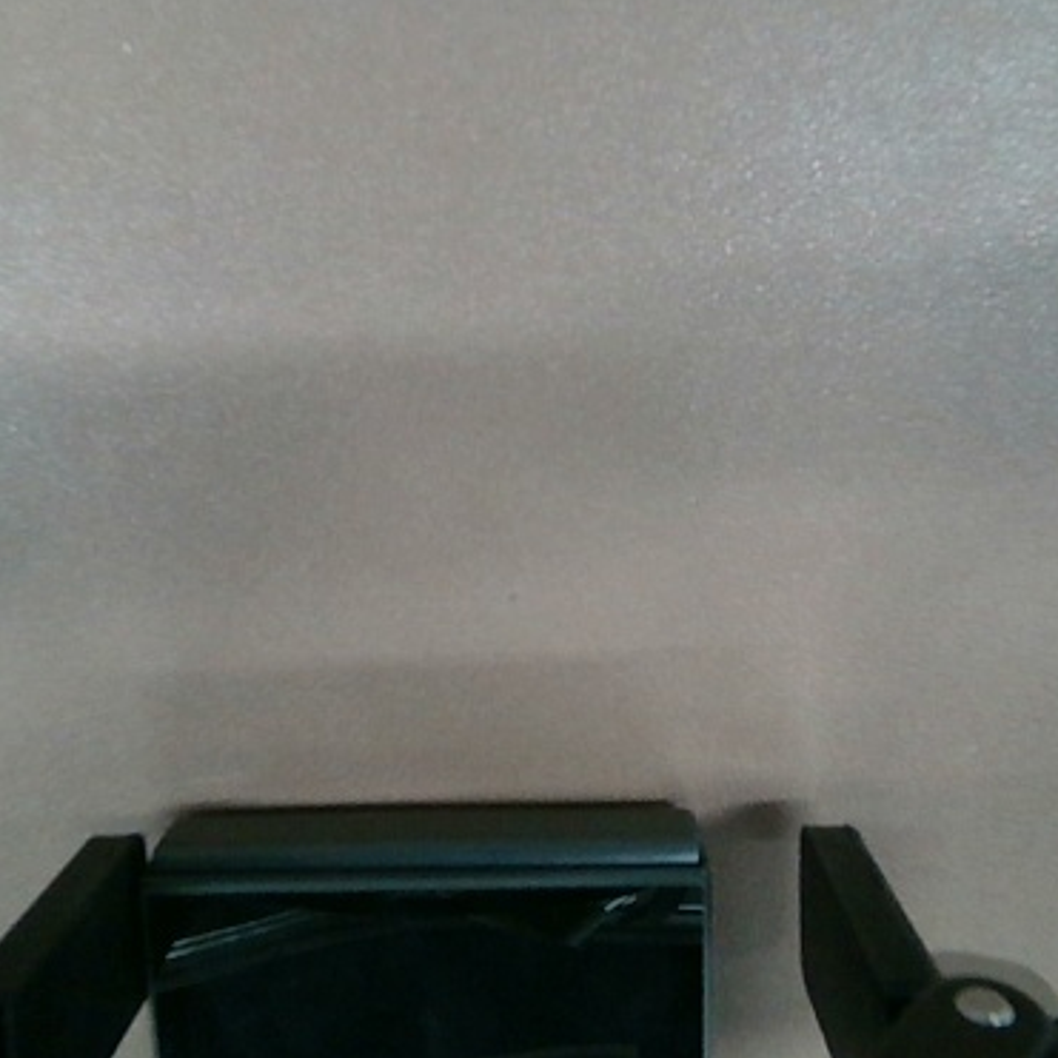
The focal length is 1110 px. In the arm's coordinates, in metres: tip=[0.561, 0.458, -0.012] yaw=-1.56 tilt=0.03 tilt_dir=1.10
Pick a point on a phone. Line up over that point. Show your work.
Phone: at (426, 971)
Where the gripper would land: (476, 851)
Offset right in the image ≈ -0.004 m
Offset up in the image ≈ -0.003 m
Image right, in the arm's axes = (cos(yaw), sin(yaw)) = (cos(-1.56), sin(-1.56)) = (0.011, -1.000)
Image up, in the arm's axes = (-sin(yaw), cos(yaw)) = (1.000, 0.011)
Move = offset right · image right + offset up · image up = -0.004 · (0.011, -1.000) + (-0.003) · (1.000, 0.011) = (-0.003, 0.004) m
New position = tip + move = (0.561, 0.458) + (-0.003, 0.004) = (0.558, 0.462) m
Length of the move = √((-0.003)² + 0.004²) = 0.005 m
Lined up before the move (within 0.02 m)? 0.005 < 0.02, so yes
